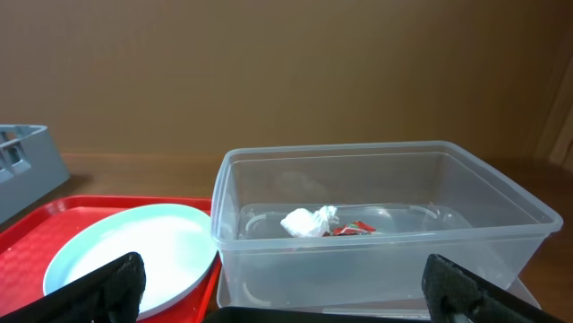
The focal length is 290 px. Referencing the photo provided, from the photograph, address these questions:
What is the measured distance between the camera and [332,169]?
402mm

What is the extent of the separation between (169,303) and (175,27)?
1.523 ft

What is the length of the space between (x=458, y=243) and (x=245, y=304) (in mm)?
202

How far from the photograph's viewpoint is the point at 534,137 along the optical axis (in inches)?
22.92

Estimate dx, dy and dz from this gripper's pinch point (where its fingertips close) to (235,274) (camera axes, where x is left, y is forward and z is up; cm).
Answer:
(4.3, 16.0, -6.5)

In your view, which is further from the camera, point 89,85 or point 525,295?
point 89,85

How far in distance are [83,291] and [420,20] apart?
58.8cm

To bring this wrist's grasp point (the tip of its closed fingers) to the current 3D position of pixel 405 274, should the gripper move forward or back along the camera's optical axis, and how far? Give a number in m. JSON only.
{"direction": "forward", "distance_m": 0.173}

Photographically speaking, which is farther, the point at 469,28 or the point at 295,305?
the point at 469,28

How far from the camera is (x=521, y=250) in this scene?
0.260 metres

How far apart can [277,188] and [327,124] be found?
23.5cm

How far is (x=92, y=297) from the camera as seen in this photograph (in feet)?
0.229

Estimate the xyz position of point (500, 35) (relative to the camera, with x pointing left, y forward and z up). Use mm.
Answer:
(-380, 505, 219)

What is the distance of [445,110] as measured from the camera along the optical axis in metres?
0.568

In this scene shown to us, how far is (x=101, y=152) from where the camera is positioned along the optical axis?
647mm

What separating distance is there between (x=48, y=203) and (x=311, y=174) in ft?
1.299

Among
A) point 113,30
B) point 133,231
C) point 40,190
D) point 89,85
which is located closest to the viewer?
point 133,231

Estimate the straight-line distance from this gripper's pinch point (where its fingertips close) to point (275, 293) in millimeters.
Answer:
202

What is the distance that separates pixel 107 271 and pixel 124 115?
61.7 cm

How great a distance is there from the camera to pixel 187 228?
0.388 m

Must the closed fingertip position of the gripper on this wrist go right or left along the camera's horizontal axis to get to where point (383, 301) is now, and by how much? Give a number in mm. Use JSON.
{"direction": "right", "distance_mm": 100}

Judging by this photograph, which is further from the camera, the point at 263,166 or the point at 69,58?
the point at 69,58

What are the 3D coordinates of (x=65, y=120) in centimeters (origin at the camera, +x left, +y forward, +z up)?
(47.0, 62.0, 8.5)

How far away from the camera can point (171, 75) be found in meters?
0.567

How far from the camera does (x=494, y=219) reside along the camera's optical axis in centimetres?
32.6

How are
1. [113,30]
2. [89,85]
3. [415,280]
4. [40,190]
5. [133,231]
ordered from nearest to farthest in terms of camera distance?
[415,280] < [133,231] < [40,190] < [113,30] < [89,85]

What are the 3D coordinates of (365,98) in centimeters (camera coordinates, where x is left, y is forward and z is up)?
(-16.0, 56.6, 12.1)
